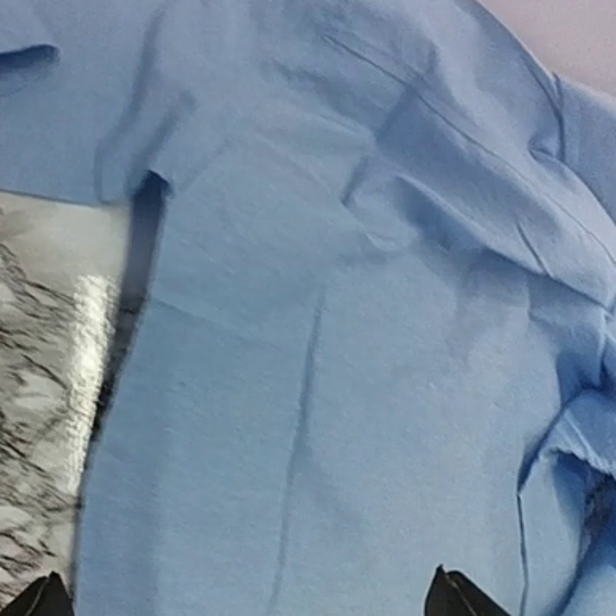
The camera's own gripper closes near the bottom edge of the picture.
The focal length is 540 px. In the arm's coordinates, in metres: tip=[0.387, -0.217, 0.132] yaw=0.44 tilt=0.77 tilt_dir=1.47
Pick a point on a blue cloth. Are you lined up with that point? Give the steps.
Blue cloth: pixel (384, 381)
Spot straight below the gripper: (113, 520)
Offset right in the picture: about 0.139 m
Offset up in the picture: about 0.061 m
Picture right, in the arm's axes = (cos(yaw), sin(yaw)) = (cos(0.44), sin(0.44)) = (0.905, 0.426)
Picture up, in the arm's axes = (-sin(yaw), cos(yaw)) = (-0.426, 0.905)
Move = offset right * picture right + offset up * picture up = 0.139 * (0.905, 0.426) + 0.061 * (-0.426, 0.905) = (0.100, 0.114) m
Goal = tip + move = (0.387, -0.217) + (0.100, 0.114) = (0.487, -0.103) m
Distance to move = sqrt(0.100^2 + 0.114^2) = 0.152 m
Lined up (within 0.02 m)? 0.152 >= 0.02, so no
